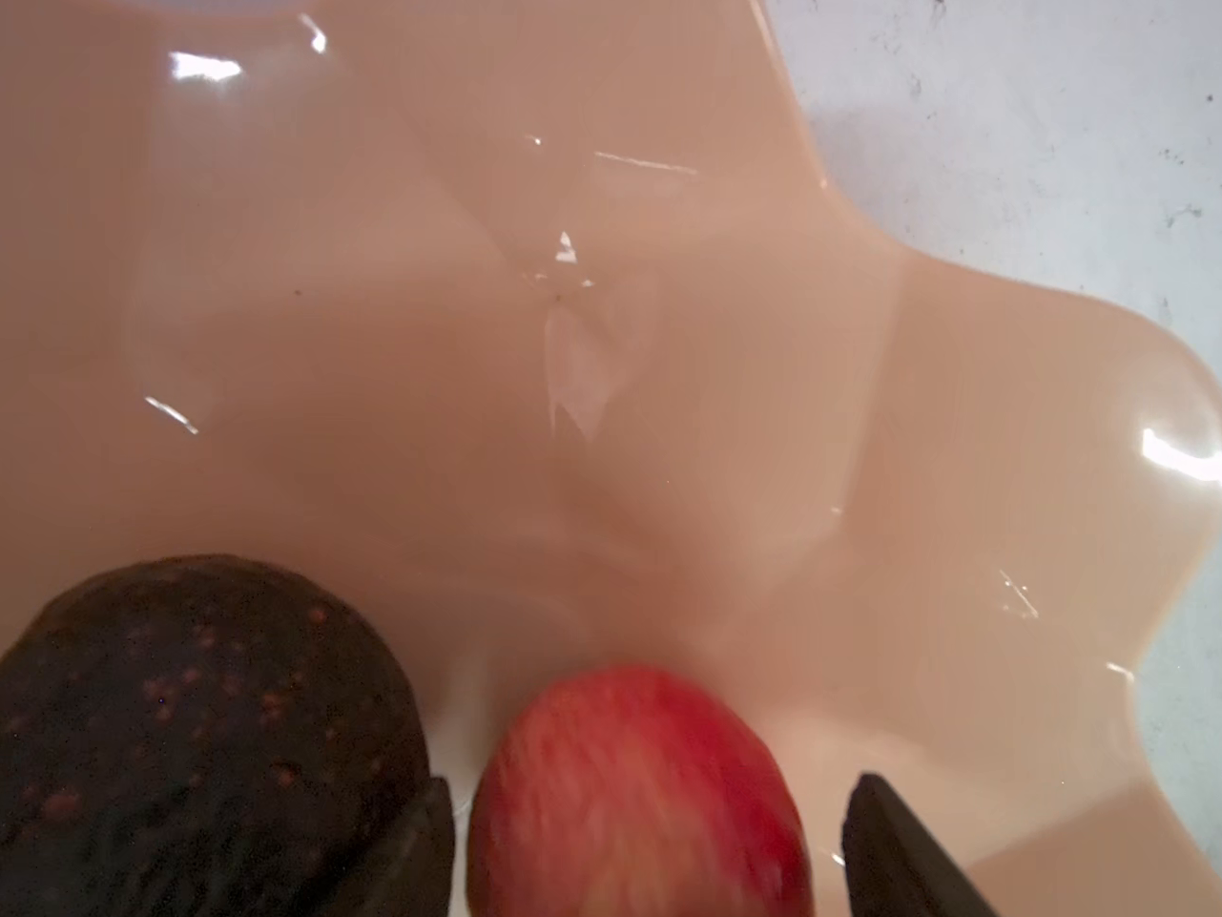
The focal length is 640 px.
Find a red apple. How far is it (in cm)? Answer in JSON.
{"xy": [635, 833], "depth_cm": 8.8}
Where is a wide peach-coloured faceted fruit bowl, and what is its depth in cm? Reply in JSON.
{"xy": [921, 479], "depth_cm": 10.9}
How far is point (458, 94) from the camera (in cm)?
8.3
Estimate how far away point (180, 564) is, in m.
0.092
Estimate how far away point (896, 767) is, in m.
0.122
